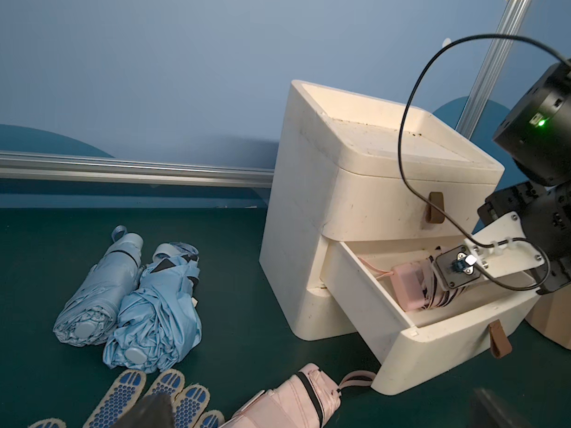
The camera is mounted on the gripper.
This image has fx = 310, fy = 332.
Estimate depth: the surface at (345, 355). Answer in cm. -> Approx. 39.3 centimetres
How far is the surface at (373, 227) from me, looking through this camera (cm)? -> Approx. 34.8 centimetres
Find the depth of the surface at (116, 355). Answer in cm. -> Approx. 31.9 centimetres
